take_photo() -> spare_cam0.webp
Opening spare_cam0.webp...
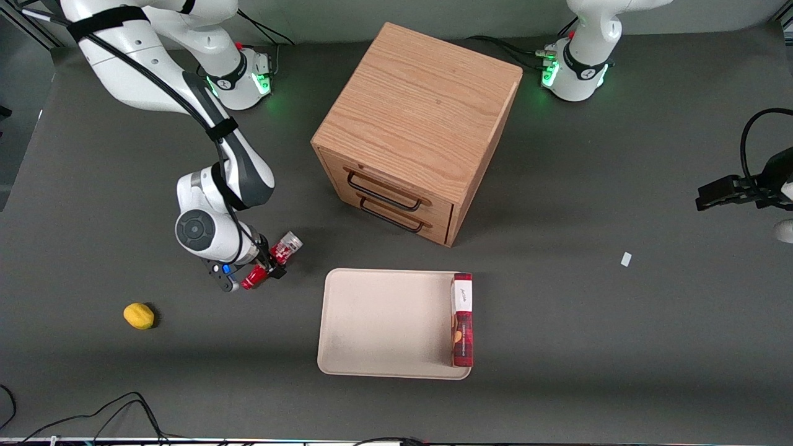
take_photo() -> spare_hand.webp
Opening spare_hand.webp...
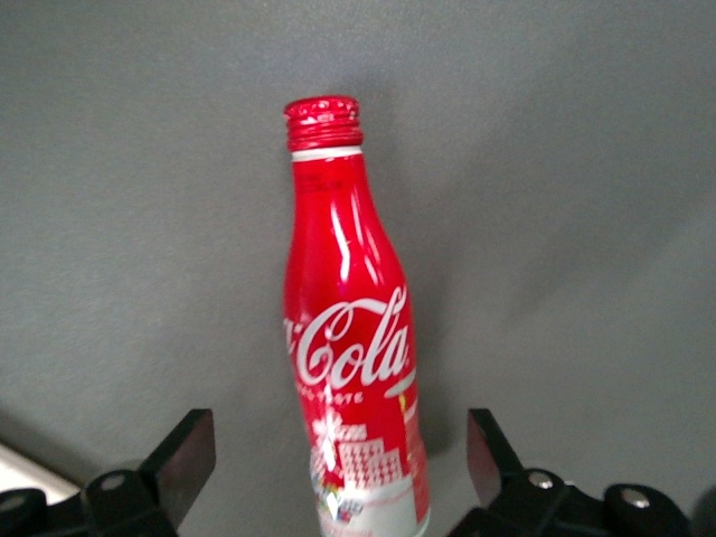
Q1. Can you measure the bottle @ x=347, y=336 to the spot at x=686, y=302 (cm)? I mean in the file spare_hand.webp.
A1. 18.0 cm

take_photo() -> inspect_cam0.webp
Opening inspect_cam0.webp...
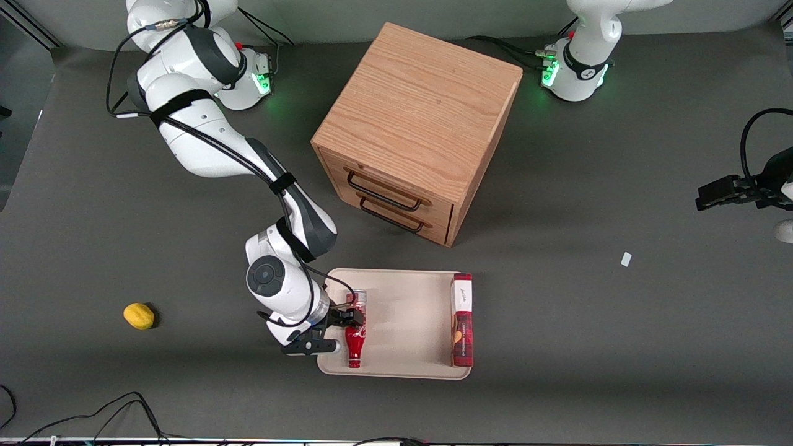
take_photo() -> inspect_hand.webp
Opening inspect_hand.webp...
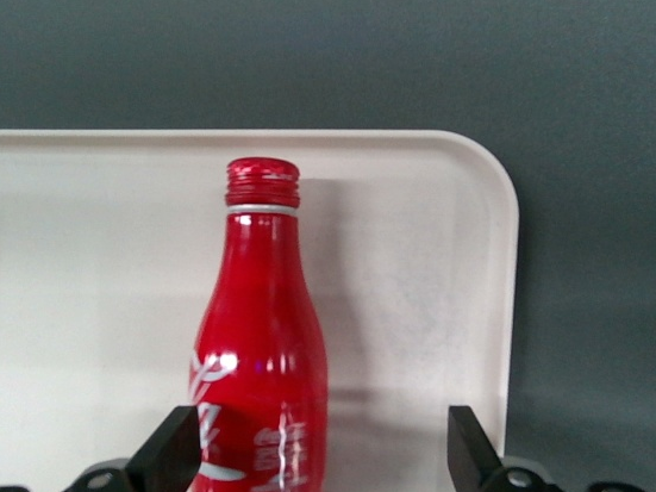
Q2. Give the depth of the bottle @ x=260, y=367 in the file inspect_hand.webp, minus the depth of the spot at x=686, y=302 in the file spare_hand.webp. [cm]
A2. -5.5 cm

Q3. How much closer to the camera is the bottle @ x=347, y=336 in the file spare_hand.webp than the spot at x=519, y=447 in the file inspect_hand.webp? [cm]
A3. 4.0 cm

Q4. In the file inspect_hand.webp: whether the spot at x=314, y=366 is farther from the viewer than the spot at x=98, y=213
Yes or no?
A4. no

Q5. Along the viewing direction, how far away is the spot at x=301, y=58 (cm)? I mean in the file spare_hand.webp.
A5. 17.4 cm

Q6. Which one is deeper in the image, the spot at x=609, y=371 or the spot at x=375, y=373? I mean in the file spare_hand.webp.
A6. the spot at x=609, y=371

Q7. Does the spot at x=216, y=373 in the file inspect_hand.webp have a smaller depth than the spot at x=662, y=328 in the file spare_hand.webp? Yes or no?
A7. yes

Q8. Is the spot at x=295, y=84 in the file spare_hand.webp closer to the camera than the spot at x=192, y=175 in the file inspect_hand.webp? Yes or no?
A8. yes

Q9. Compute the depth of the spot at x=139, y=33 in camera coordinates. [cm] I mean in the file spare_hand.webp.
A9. 16.7 cm

